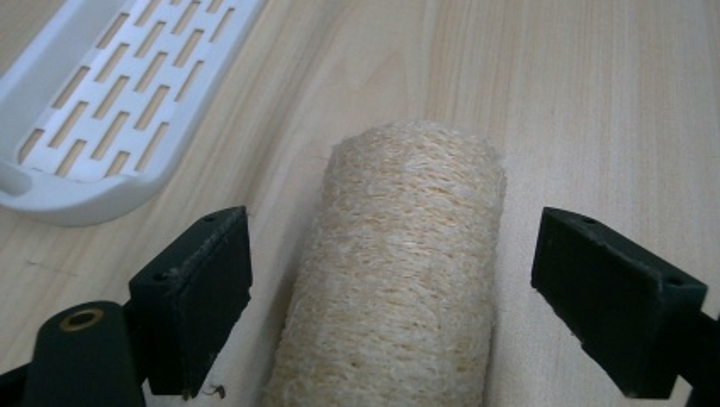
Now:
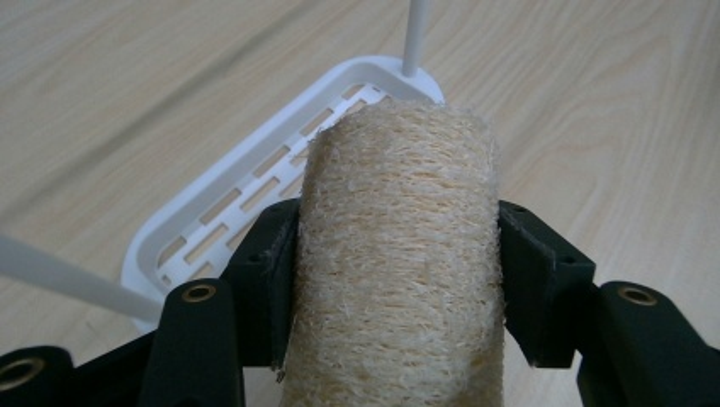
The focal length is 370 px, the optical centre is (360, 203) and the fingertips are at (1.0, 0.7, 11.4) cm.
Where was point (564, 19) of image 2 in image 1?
out of view
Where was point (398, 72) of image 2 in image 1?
out of view
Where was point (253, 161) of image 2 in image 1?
[90, 35]
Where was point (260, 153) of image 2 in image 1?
[94, 20]
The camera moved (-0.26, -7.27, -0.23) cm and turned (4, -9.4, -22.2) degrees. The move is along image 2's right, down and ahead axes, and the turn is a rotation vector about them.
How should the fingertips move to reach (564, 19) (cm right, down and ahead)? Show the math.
Match in image 1: out of view, so can't triangulate
Depth ≈ 23.2 cm
Right of the camera ≈ 13.0 cm
Down from the camera ≈ -11.7 cm
From the fingertips = (right, down, depth) − fingertips = (13.0, -11.7, 23.2) − (1.0, 0.7, 11.4) = (12.0, -12.4, 11.8) cm
If I closed now, would that point be between the fingertips? no
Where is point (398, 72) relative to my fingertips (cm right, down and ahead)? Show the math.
Match in image 1: out of view, so can't triangulate
Depth ≈ 19.0 cm
Right of the camera = (x − centre x) × depth / focal length = (398 − 360) × 19.0 / 370 = 2.0 cm
Down from the camera = (y − centre y) × depth / focal length = (72 − 203) × 19.0 / 370 = -6.7 cm
From the fingertips = (right, down, depth) − fingertips = (2.0, -6.7, 19.0) − (1.0, 0.7, 11.4) = (1.0, -7.4, 7.6) cm
If I closed now, would that point be between the fingertips? no
